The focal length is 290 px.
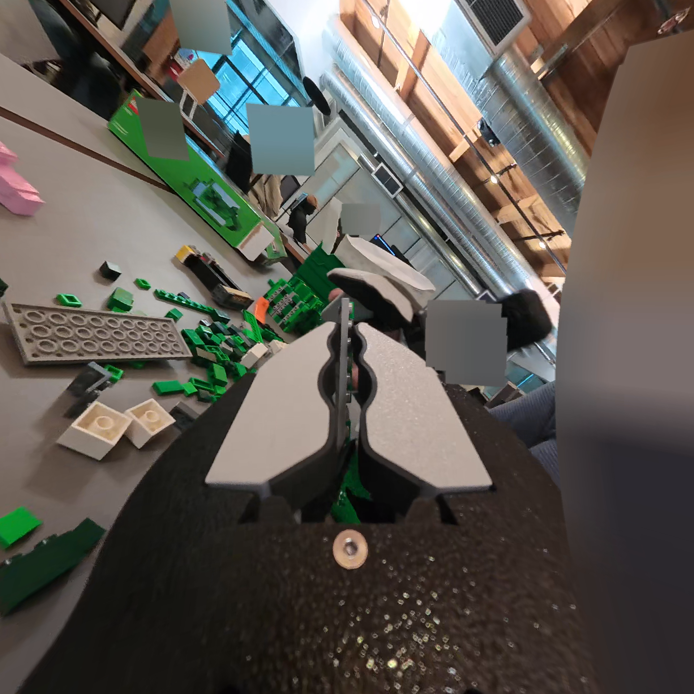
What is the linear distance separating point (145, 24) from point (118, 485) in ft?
19.125

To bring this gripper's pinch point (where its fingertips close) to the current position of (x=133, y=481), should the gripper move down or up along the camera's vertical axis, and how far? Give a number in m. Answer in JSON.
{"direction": "down", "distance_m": 0.065}

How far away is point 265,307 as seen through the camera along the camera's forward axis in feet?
1.334

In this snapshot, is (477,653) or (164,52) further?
(164,52)

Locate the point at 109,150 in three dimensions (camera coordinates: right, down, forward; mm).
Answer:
(-330, -273, 405)

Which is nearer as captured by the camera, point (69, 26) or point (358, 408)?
point (358, 408)

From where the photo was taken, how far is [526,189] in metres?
4.117

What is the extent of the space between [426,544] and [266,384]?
0.061 meters

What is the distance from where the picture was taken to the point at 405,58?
133.61 inches

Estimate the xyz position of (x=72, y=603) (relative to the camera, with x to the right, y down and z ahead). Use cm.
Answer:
(-7.9, 7.4, 8.4)

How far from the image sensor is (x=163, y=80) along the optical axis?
2.733 metres

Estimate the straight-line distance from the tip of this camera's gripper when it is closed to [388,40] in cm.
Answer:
583.9

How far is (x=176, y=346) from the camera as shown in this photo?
0.191 metres

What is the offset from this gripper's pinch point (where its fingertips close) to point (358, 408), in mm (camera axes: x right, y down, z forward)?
(16, 96, 266)

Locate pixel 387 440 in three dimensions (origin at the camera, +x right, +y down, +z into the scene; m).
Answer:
(0.010, 0.024, 0.073)

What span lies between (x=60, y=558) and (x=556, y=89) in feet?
13.747

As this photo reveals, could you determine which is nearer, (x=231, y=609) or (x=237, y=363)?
(x=231, y=609)

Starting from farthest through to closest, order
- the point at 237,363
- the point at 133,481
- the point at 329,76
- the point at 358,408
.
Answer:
the point at 329,76
the point at 358,408
the point at 237,363
the point at 133,481

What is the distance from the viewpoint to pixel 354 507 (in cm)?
22.0

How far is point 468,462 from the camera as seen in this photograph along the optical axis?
0.224ft

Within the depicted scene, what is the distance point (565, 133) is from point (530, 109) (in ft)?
1.123

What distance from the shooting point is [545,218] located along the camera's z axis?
13.406 ft

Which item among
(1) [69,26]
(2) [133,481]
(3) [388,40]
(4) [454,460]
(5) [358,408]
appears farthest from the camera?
(3) [388,40]

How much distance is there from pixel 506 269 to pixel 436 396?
5.661 m

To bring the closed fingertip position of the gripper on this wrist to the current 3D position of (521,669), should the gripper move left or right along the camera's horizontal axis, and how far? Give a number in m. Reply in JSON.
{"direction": "right", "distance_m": 0.023}

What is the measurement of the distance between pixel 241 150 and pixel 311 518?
2.346 m

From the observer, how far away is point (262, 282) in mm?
539
